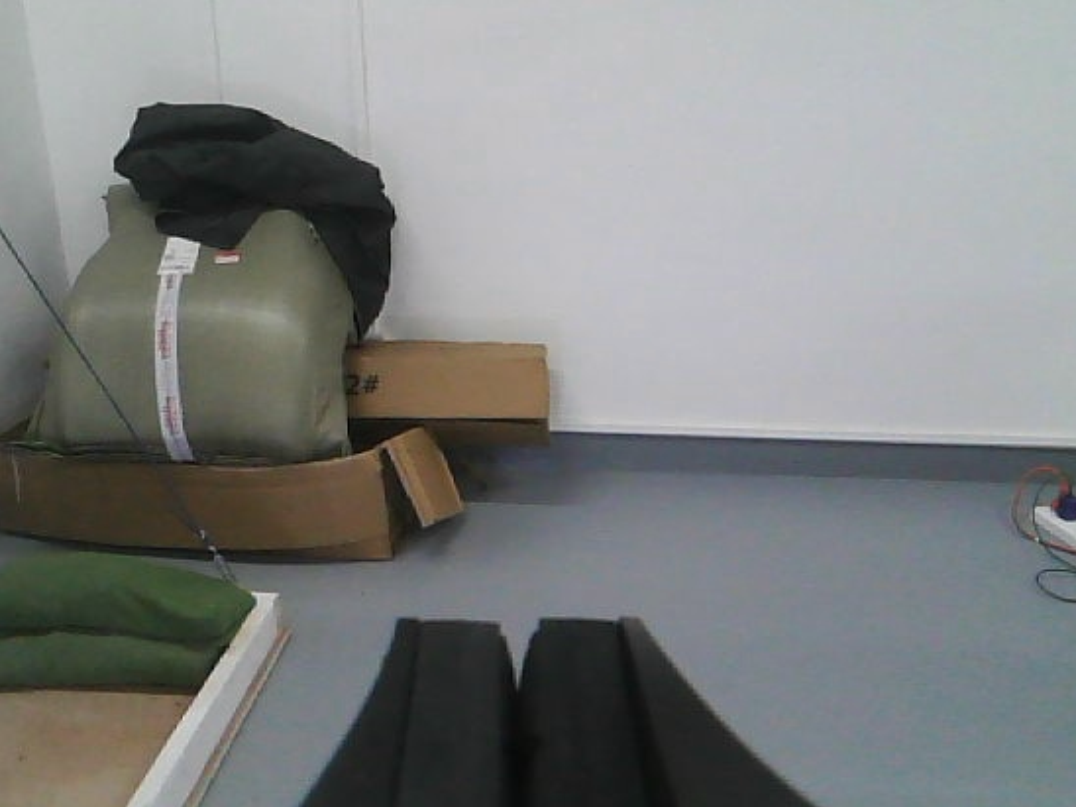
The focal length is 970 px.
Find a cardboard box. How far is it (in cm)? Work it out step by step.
Position in the image: (476, 393)
Endpoints: (447, 342), (447, 444)
Size in pixels = 444 - 342 = 102 px
True size ≈ 24.5 cm
Distance = focal length * true size / size in pixels = 970 * 24.5 / 102 = 233.0 cm
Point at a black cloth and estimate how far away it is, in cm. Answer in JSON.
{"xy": [218, 163], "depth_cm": 200.6}
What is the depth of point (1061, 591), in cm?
192.4
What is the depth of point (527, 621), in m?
1.815
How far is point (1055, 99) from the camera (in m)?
2.122
